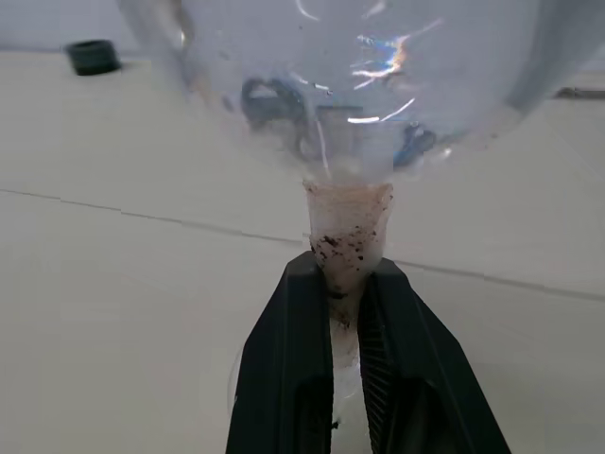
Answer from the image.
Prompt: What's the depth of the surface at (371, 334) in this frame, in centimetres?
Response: Approximately 7.3 cm

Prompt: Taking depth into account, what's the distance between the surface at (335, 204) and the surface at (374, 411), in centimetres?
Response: Approximately 4.1 cm

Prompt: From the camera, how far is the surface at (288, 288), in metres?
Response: Approximately 0.074 m

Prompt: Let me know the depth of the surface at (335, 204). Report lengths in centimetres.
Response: Approximately 7.1 cm

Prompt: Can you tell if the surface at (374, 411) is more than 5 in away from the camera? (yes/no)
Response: No

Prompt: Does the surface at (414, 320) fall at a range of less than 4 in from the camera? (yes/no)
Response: Yes

